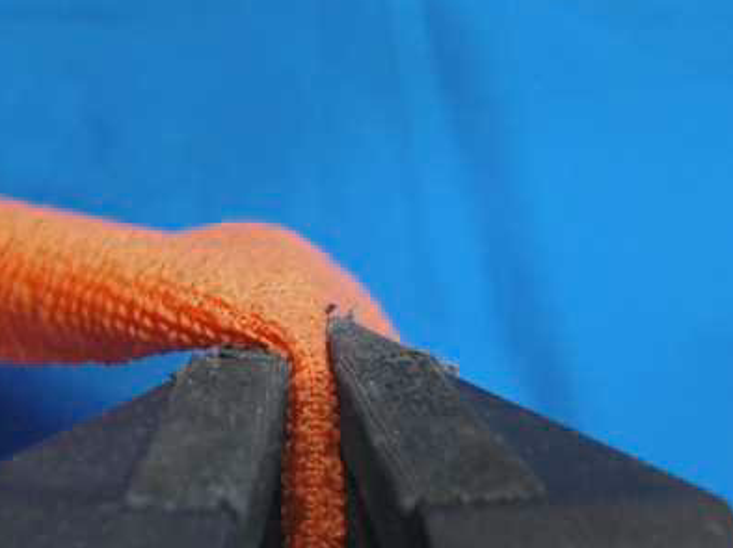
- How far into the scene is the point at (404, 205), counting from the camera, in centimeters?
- About 36cm from the camera.
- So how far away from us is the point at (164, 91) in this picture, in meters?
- Estimated at 0.37m.
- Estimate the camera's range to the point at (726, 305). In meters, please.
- Estimated at 0.34m.
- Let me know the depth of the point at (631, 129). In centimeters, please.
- It's roughly 37cm from the lens.
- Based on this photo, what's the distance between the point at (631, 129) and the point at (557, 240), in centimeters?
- 5cm
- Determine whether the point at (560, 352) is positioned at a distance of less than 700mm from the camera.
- yep
